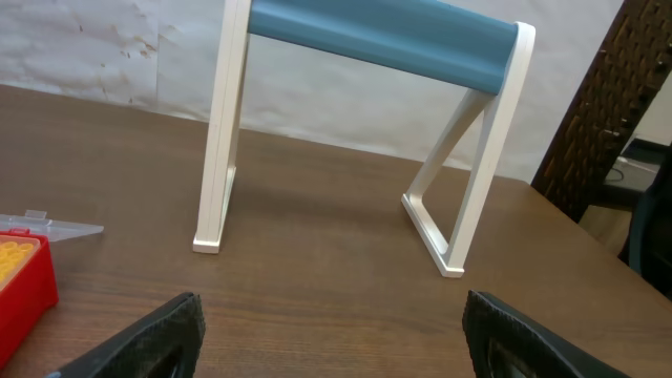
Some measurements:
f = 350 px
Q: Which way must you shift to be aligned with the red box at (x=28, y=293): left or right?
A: left
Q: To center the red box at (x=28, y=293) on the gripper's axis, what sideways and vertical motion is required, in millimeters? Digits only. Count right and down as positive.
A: -208, 96
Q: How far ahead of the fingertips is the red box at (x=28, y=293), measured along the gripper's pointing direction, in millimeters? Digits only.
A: 93
